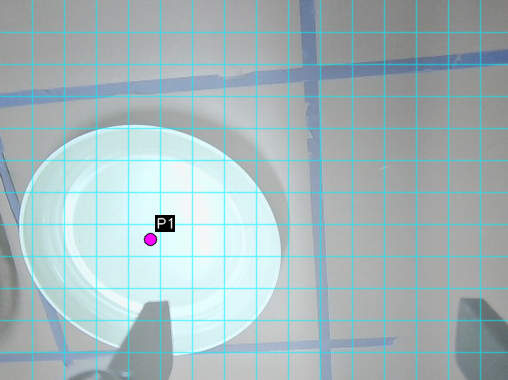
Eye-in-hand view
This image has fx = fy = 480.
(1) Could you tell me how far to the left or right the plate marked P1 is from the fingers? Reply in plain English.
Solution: 4.6 in to the left, more or less.
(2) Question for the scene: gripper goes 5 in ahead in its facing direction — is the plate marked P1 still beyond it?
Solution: yep
